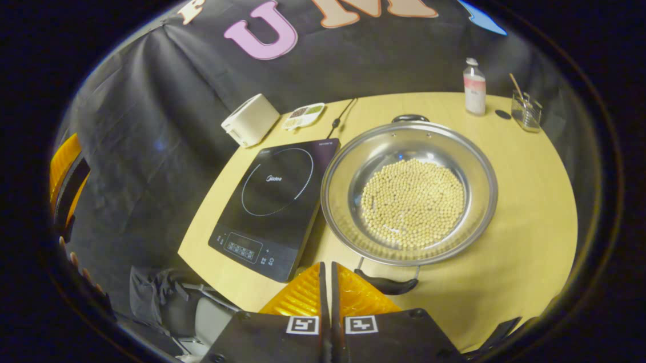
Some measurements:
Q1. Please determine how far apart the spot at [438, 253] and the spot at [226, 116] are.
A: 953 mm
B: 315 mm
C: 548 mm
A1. A

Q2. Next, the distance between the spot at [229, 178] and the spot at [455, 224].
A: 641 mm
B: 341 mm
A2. A

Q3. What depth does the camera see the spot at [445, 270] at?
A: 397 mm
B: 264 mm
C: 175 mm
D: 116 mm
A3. C

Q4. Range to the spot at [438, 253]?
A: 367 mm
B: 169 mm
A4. B

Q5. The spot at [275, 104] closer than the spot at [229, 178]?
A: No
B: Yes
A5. A

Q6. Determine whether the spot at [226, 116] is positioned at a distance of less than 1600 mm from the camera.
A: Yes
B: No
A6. A

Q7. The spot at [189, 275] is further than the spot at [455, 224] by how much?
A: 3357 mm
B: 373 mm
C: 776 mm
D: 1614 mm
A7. B

